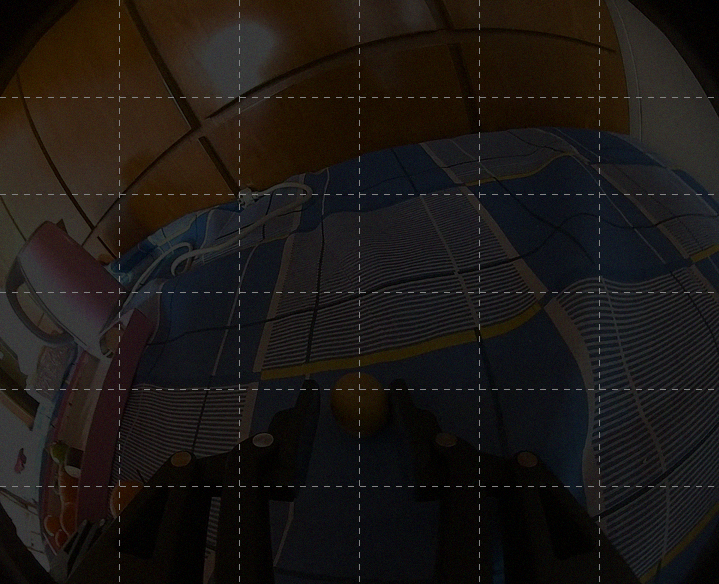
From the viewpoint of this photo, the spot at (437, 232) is 0.186 m away.
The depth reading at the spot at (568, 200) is 0.141 m.
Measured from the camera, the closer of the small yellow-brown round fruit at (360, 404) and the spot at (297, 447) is the spot at (297, 447).
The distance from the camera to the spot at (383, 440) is 0.108 m.
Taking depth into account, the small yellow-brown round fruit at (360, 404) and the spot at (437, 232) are 0.137 m apart.
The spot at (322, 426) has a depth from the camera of 0.122 m.
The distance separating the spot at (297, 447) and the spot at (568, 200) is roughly 0.220 m.
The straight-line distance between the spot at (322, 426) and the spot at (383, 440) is 0.031 m.
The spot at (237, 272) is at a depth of 0.237 m.
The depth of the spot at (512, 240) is 0.156 m.
